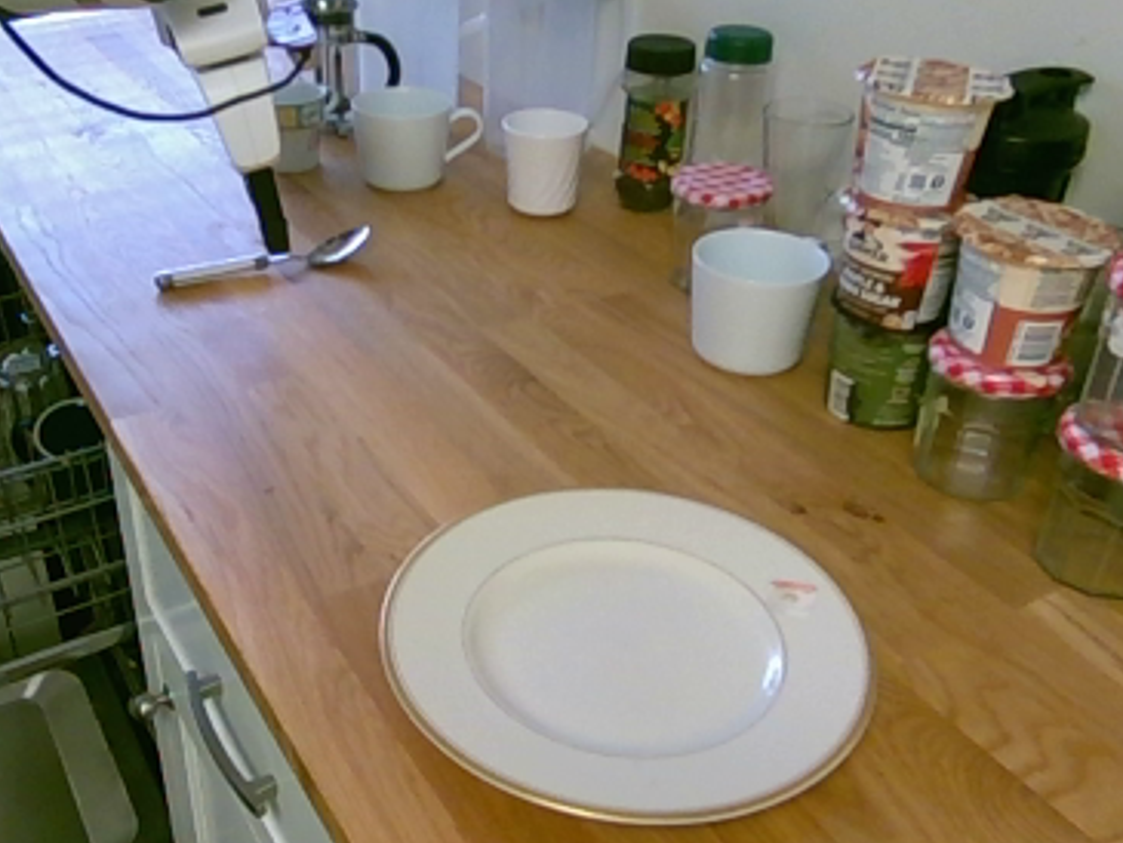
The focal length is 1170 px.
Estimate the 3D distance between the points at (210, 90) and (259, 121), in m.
0.04
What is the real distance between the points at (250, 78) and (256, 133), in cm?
3.9
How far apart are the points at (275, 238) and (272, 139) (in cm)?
11.5
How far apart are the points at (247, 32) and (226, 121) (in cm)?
6.3
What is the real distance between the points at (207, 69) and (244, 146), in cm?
5.8
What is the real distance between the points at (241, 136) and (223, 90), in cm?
3.5
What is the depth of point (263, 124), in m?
0.85
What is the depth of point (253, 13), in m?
0.83
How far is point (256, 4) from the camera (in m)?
0.84
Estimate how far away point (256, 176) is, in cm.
91.2
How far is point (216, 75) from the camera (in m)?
0.83
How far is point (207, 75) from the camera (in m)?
0.83
